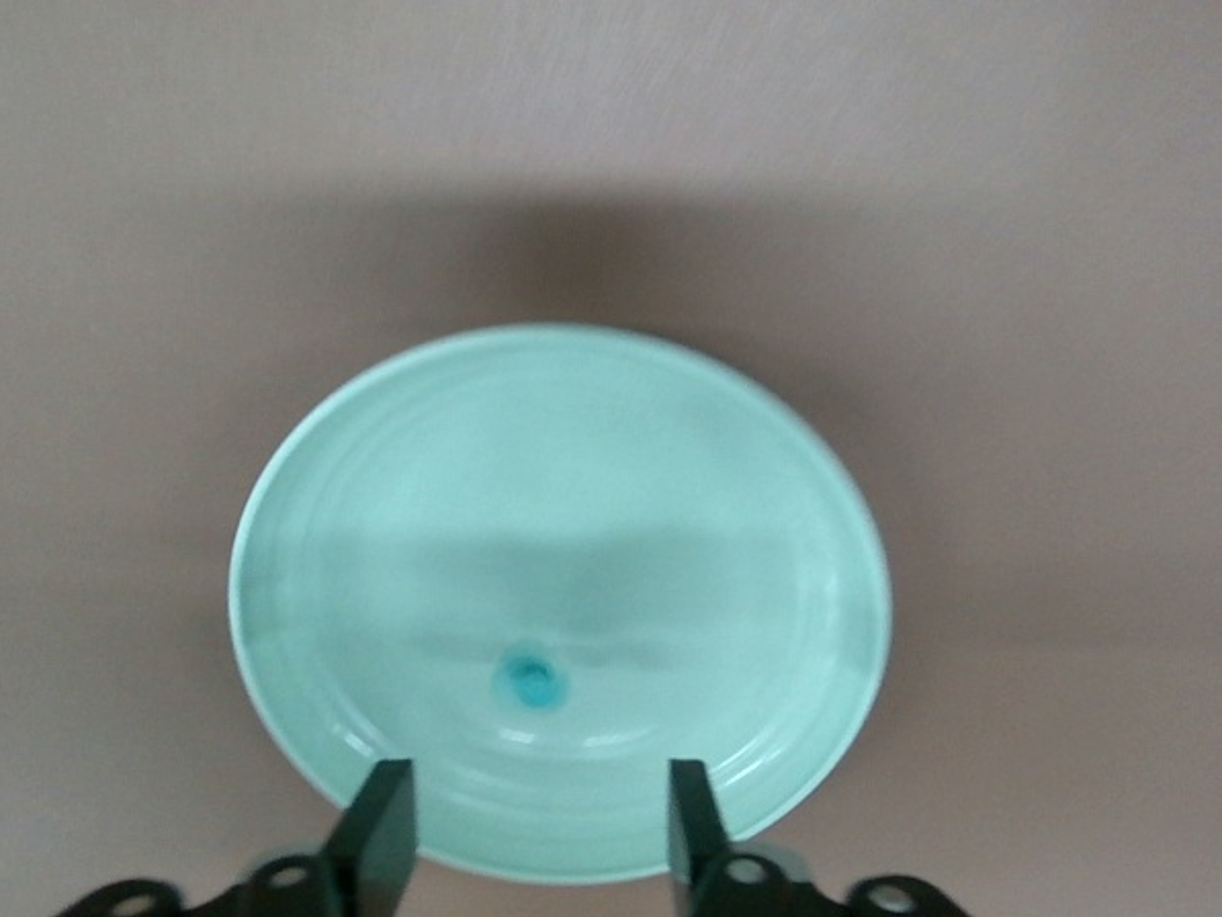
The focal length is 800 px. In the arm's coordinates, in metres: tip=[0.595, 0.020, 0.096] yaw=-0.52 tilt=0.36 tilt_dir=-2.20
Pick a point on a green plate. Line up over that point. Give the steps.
Green plate: pixel (549, 561)
Spot straight below the gripper: (568, 559)
Offset right in the picture ≈ -0.006 m
Offset up in the picture ≈ -0.001 m
Picture right, in the arm's axes = (cos(yaw), sin(yaw)) = (cos(-0.52), sin(-0.52)) = (0.868, -0.497)
Picture up, in the arm's axes = (-sin(yaw), cos(yaw)) = (0.497, 0.868)
Move = offset right * picture right + offset up * picture up = -0.006 * (0.868, -0.497) + (-0.001) * (0.497, 0.868) = (-0.006, 0.002) m
New position = tip + move = (0.595, 0.020) + (-0.006, 0.002) = (0.589, 0.022) m
Length of the move = sqrt((-0.006)^2 + 0.002^2) = 0.006 m
Already lined up (within 0.02 m)? 0.006 < 0.02, so yes
